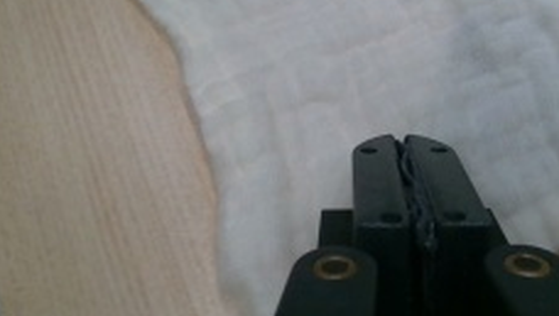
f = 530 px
What's the as-the-crow-flies distance from the spot at column 258, row 133 to the spot at column 327, row 77? I need it in mm. Just the number.
20
If you measured from the camera, would the spot at column 207, row 204 or the spot at column 508, row 307 be closer?
spot at column 508, row 307
Let me know the depth of the spot at column 256, row 300. I need it in mm. Just the number.
111
Estimate the distance that separates the spot at column 256, row 300 and the spot at column 508, row 307. I need it in mm. Just the number.
62
What depth would a depth sensor at the camera report for the spot at column 258, row 133? I need it in mm. Just the number.
110
Give the depth of the spot at column 194, row 18 relative to the camera. I need it in mm. Just the number.
144
